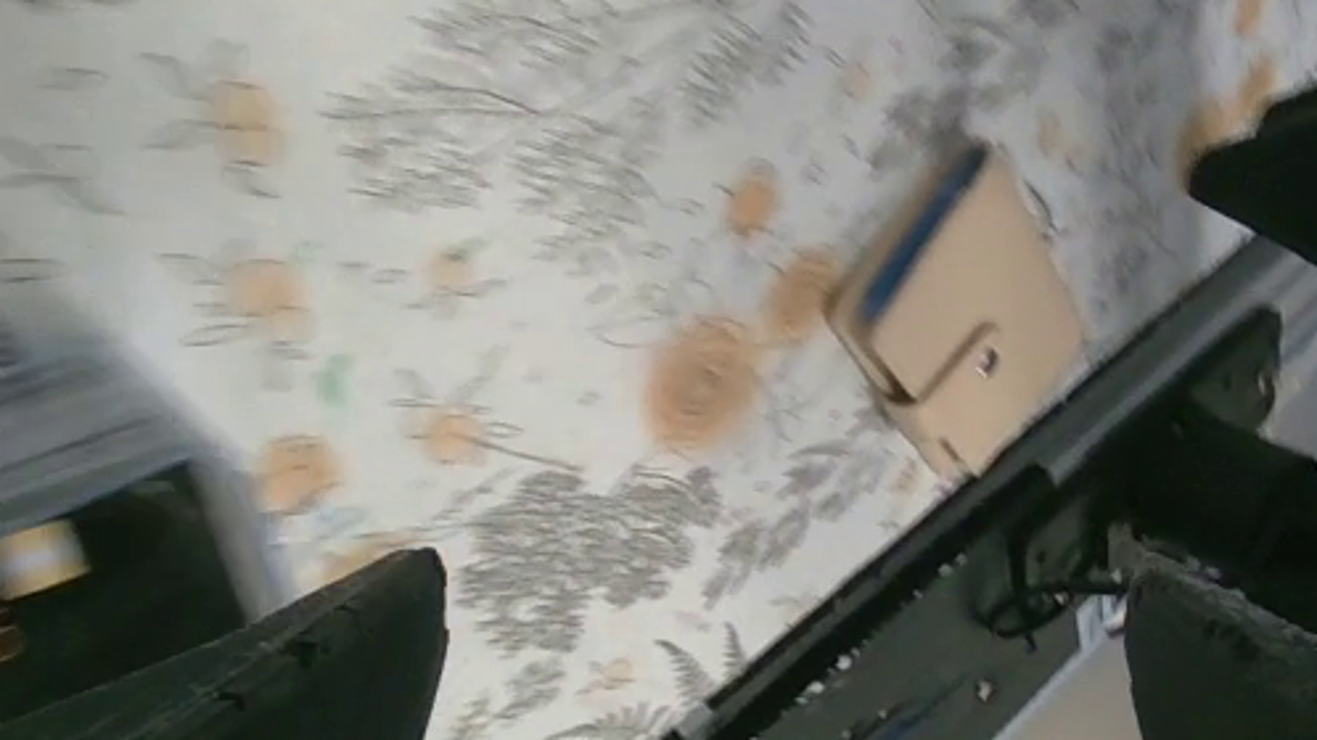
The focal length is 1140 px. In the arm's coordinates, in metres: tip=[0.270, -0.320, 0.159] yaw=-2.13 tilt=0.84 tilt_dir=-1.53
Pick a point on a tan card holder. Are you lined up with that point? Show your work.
Tan card holder: at (953, 305)
Where the gripper would land if it went straight down: (328, 304)
Error right in the image ≈ 0.189 m
Error up in the image ≈ -0.038 m
Image right, in the arm's axes = (cos(yaw), sin(yaw)) = (cos(-2.13), sin(-2.13)) = (-0.531, -0.848)
Image up, in the arm's axes = (-sin(yaw), cos(yaw)) = (0.848, -0.531)
Move = error right × image right + error up × image up = 0.189 × (-0.531, -0.848) + (-0.038) × (0.848, -0.531) = (-0.133, -0.140) m
Target = tip + move = (0.270, -0.320) + (-0.133, -0.140) = (0.137, -0.460) m
Length of the move = √((-0.133)² + (-0.140)²) = 0.193 m
Lined up (within 0.02 m)? 0.193 ≥ 0.02, so no
